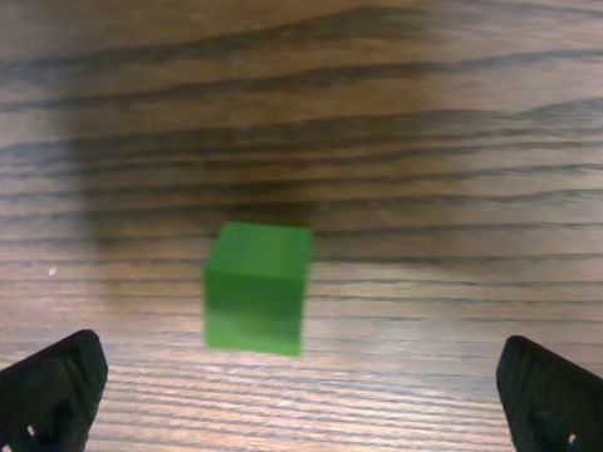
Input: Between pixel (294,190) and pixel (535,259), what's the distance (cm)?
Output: approximately 7.5 centimetres
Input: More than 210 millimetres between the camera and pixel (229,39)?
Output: nope
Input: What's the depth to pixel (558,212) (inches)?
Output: approximately 4.5 inches
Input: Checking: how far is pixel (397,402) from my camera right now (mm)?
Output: approximately 150 millimetres
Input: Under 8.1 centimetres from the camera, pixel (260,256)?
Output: nope
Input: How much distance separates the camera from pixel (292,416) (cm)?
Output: approximately 15.6 centimetres
